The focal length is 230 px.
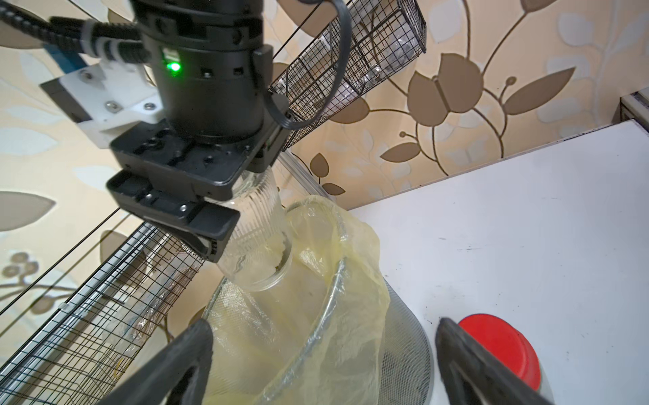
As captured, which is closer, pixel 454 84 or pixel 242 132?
pixel 242 132

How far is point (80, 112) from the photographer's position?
145mm

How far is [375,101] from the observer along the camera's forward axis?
0.568 meters

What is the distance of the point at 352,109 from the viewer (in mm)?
600

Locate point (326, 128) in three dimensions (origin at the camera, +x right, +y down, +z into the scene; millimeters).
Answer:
(7, -204, 668)

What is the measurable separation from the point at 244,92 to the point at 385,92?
0.503 m

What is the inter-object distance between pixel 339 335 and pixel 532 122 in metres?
0.592

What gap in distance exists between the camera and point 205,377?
0.089 meters

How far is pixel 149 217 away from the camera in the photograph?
0.443 ft

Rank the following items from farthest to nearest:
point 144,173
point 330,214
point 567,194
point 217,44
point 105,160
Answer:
point 105,160 → point 567,194 → point 330,214 → point 144,173 → point 217,44

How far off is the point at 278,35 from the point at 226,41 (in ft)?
1.691

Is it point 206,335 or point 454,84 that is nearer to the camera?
point 206,335

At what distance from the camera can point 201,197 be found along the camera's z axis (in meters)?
0.134

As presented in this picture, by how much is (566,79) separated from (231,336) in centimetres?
72.4

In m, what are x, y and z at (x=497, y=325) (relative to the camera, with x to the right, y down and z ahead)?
(0.176, 0.117, 0.230)

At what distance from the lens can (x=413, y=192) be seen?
0.620 metres

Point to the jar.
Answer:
(259,238)

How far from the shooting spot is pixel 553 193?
15.50 inches
